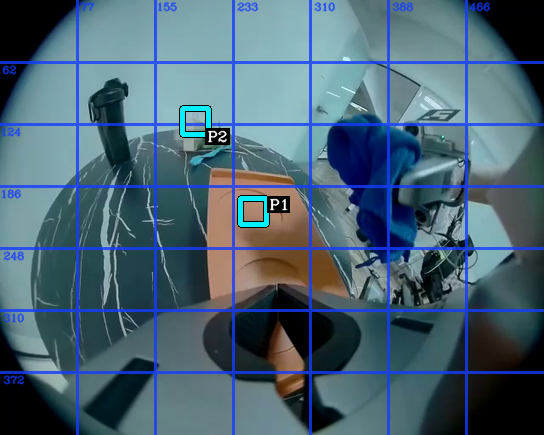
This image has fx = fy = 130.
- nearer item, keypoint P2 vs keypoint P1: keypoint P1
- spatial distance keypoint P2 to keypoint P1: 35 cm
